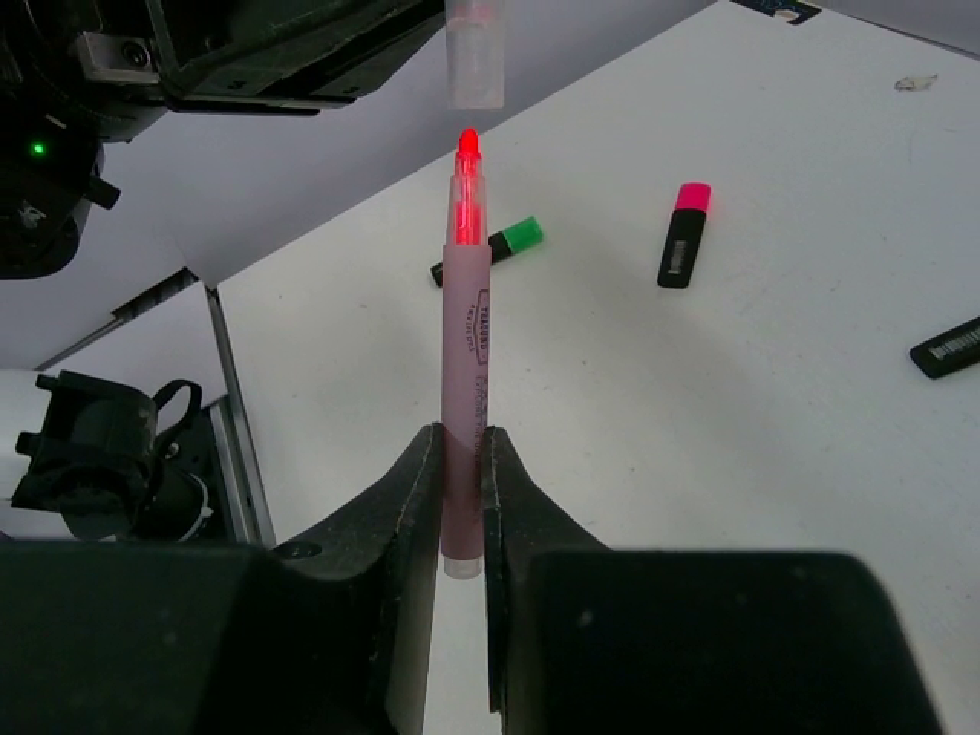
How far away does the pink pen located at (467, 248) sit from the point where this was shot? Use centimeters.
It's roughly 13.5 centimeters from the lens.
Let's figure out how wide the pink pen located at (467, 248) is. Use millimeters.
About 10 millimeters.
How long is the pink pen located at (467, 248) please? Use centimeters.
Approximately 10.5 centimeters.
